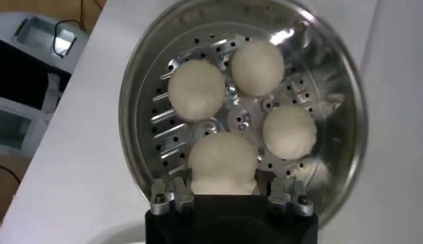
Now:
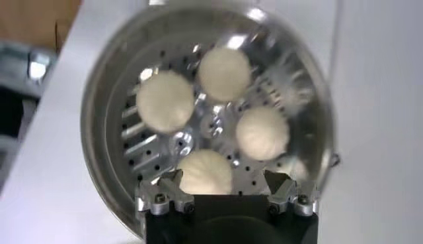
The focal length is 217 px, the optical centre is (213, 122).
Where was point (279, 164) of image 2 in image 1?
[301, 165]
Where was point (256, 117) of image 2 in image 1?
[284, 115]
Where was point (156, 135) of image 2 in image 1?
[184, 123]
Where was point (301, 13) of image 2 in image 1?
[335, 10]
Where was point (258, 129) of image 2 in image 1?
[285, 127]
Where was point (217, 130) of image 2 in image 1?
[244, 124]
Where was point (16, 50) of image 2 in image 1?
[44, 22]
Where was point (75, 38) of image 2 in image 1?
[106, 16]
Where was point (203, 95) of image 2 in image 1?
[234, 88]
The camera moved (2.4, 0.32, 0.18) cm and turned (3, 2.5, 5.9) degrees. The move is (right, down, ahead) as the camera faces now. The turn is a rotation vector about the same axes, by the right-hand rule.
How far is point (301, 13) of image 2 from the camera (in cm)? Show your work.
Match in image 1: (335, 10)
Lens distortion: small
Corrected for the turn = (335, 10) rotated by (-3, -2.5, -5.9) degrees = (309, 15)
Shift in x = 309 - 301 = 8 px, too small to triangulate
Estimated depth ≈ 57.0 cm
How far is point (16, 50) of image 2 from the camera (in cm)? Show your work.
Match in image 1: (44, 22)
Lens distortion: small
Corrected for the turn = (44, 22) rotated by (-3, -2.5, -5.9) degrees = (23, 51)
Shift in x = 23 - 16 = 7 px, too small to triangulate
Estimated depth ≈ 87.1 cm
